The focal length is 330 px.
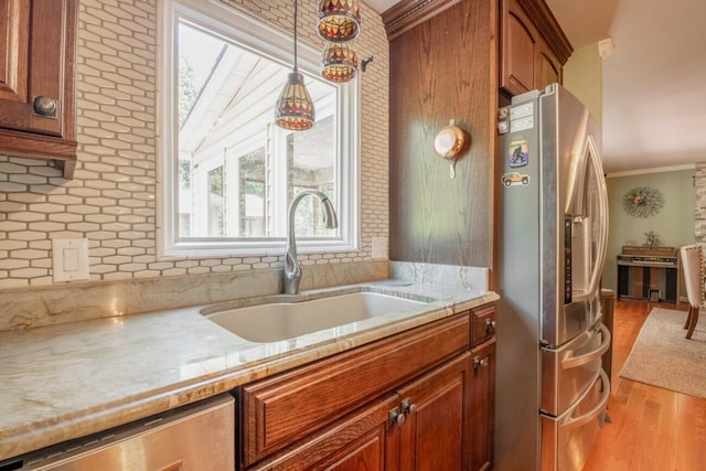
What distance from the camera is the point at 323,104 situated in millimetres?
1793

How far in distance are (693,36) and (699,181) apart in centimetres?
532

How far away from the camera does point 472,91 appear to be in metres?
1.54

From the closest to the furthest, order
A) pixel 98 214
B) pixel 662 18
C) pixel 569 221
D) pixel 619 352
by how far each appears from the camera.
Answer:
pixel 98 214 → pixel 569 221 → pixel 662 18 → pixel 619 352

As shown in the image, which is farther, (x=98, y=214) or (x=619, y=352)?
(x=619, y=352)

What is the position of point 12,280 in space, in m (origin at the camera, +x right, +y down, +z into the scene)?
(-0.90, 0.12, 0.87)

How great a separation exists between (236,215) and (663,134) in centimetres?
540

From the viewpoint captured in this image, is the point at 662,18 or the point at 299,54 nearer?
the point at 299,54

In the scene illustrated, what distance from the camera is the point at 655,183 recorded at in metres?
6.32

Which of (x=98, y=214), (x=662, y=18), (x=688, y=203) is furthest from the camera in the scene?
(x=688, y=203)

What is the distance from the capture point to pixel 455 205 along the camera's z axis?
1614 mm

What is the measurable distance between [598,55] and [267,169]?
2361 mm

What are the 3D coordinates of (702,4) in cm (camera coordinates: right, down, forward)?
(193, -127, 183)

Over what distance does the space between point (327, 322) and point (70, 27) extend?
1.21 metres

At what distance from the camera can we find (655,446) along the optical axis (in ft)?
6.07

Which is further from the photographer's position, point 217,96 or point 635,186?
point 635,186

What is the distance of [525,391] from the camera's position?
1438mm

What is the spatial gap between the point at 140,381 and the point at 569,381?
5.35 ft

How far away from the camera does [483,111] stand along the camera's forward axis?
1505 millimetres

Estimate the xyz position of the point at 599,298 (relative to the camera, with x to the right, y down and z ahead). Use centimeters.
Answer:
(134, 34, 181)

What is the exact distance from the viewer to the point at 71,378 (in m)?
0.56

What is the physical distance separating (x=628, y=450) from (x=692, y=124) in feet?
13.2

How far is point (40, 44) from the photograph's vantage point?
2.17 feet
